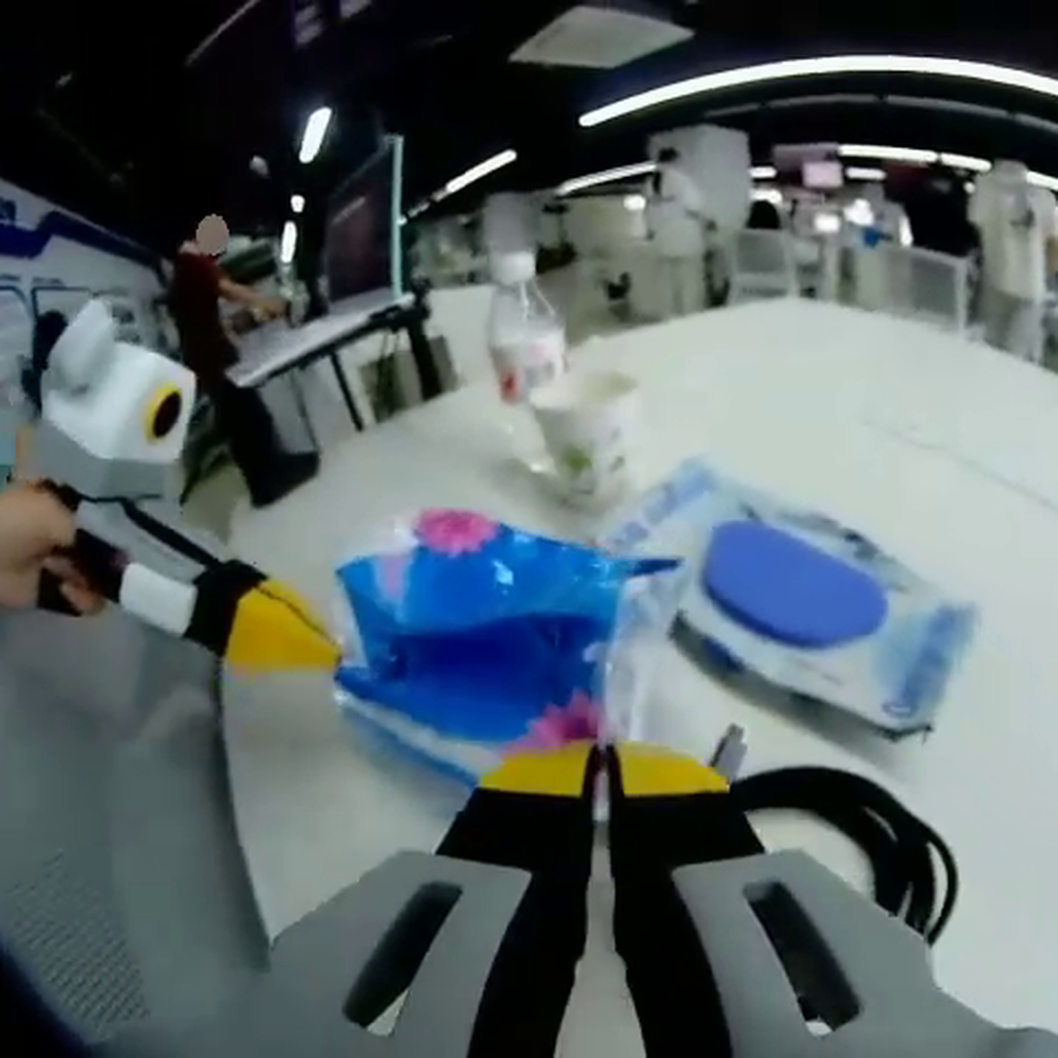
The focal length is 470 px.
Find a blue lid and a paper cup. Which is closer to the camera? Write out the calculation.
Blue lid: at (779, 585), depth: about 23.0 cm
Paper cup: at (587, 413), depth: about 27.7 cm
Compare the depths: 23.0 < 27.7
Answer: blue lid
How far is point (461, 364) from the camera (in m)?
1.895
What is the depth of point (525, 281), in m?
0.304
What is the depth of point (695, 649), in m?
0.222
